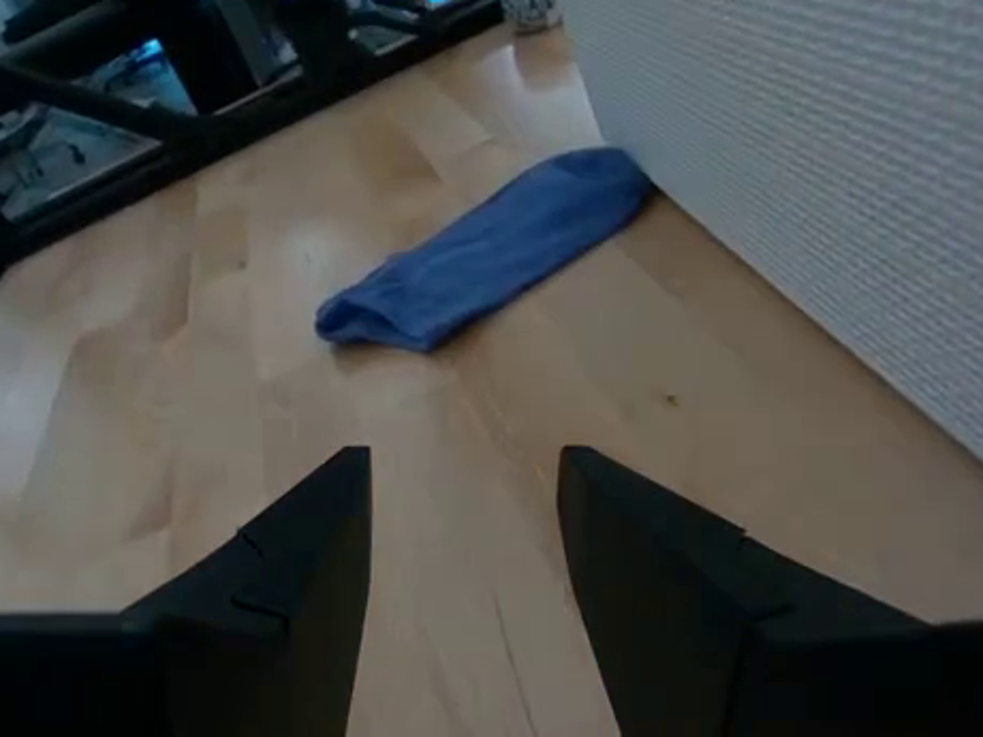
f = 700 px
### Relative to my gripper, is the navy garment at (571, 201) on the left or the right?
right

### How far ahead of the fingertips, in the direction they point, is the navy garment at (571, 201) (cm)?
~24.8 centimeters

